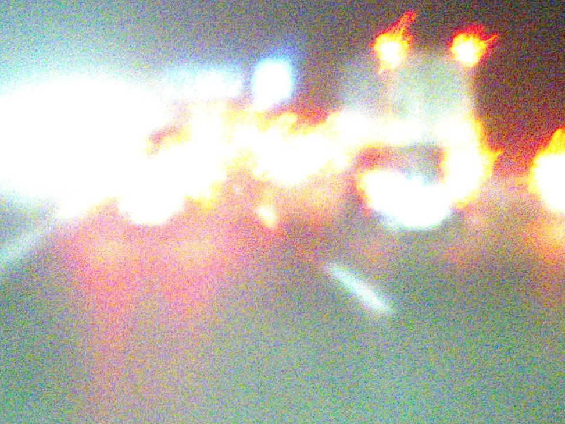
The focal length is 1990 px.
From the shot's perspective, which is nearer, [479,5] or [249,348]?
[249,348]

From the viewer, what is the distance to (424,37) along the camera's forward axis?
187 ft

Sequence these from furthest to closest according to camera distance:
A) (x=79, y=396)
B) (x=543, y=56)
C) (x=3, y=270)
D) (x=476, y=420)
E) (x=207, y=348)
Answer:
1. (x=543, y=56)
2. (x=3, y=270)
3. (x=207, y=348)
4. (x=79, y=396)
5. (x=476, y=420)

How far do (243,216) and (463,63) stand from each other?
95.3 feet

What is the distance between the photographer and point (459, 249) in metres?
27.9

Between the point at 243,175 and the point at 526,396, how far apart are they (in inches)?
672

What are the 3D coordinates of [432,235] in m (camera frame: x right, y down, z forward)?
(2.08, 0.33, 27.79)

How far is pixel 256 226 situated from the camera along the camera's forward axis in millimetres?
28890

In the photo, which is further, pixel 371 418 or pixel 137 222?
pixel 137 222

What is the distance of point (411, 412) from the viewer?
1107 centimetres

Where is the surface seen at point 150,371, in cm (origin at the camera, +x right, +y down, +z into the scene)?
(-85, 102, 1284)

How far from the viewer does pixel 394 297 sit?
61.6 ft

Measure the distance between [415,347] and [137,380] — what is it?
265 cm

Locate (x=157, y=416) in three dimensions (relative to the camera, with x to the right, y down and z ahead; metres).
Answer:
(-0.67, 1.09, 10.68)

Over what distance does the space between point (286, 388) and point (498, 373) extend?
1346 millimetres

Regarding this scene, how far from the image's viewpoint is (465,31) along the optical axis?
187 ft

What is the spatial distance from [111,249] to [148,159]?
4.62 feet

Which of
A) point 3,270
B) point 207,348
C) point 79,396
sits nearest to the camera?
point 79,396

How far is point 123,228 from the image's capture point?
28.8 m

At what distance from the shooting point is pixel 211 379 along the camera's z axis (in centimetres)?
1253

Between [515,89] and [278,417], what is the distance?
47.0 meters

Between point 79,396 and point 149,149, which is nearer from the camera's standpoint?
point 79,396

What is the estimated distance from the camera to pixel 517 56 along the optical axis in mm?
56926
